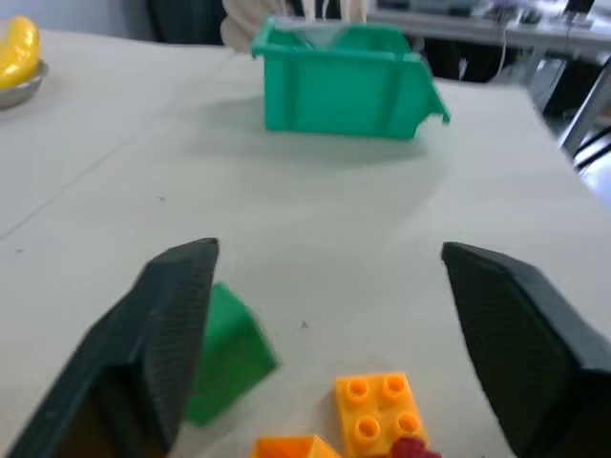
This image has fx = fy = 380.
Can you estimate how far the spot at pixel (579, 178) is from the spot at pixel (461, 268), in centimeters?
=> 32.9 centimetres
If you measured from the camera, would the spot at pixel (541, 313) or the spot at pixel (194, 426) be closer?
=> the spot at pixel (541, 313)
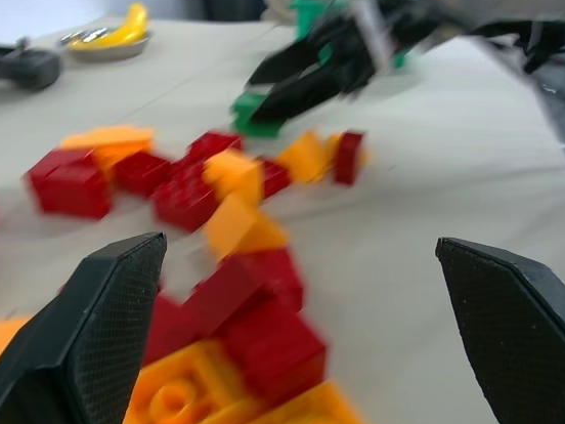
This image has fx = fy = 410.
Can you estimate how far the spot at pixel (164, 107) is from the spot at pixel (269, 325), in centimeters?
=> 33.7 centimetres
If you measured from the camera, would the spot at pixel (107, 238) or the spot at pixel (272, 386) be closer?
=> the spot at pixel (272, 386)
